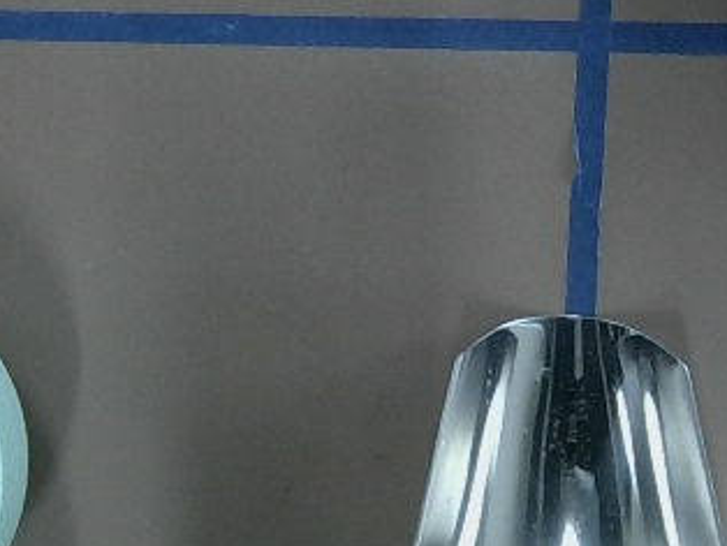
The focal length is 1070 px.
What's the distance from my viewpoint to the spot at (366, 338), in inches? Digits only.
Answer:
13.8
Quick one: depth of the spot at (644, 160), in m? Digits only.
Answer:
0.335
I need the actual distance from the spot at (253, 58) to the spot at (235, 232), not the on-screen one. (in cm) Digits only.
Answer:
5.7
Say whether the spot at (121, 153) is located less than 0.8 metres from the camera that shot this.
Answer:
yes
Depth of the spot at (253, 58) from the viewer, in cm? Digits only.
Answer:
35.8
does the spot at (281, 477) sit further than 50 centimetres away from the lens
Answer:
no
